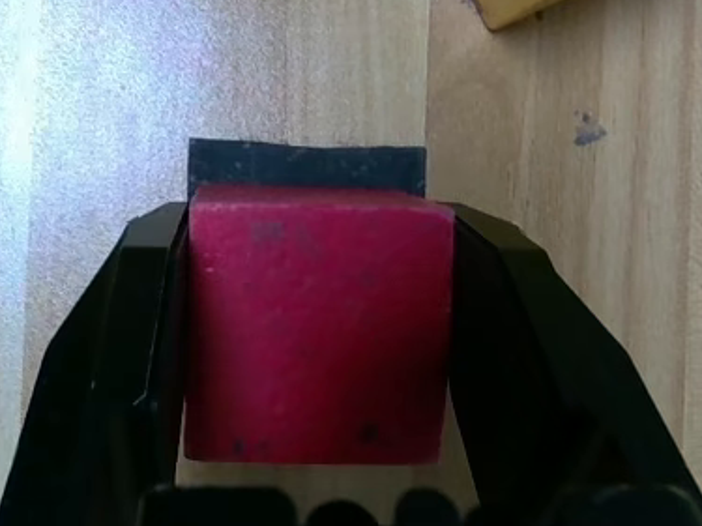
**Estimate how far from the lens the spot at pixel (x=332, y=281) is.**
approx. 11.6 centimeters

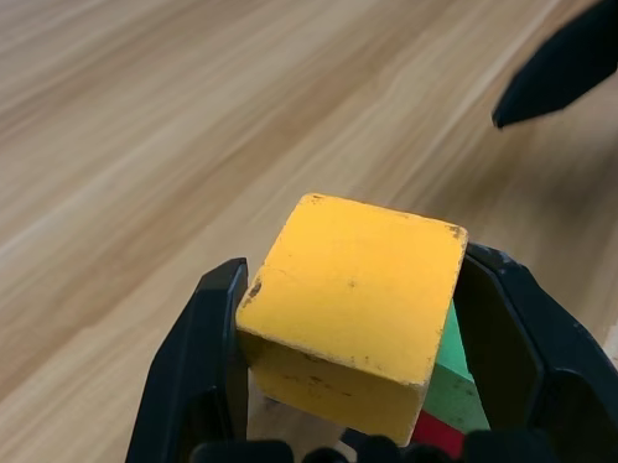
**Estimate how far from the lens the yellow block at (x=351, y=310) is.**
approx. 9.6 centimeters

